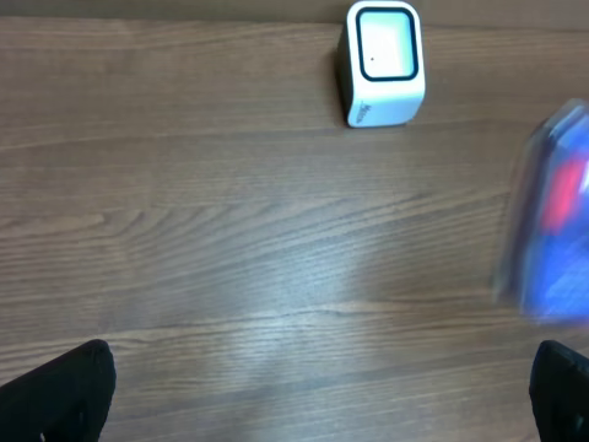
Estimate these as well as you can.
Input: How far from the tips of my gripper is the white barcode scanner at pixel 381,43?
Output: 432 mm
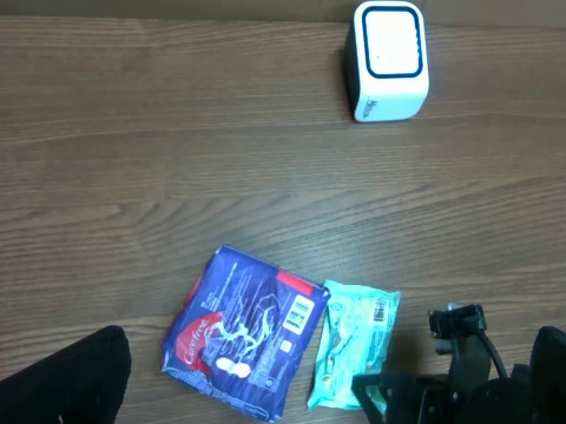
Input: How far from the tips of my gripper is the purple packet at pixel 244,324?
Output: 266 mm
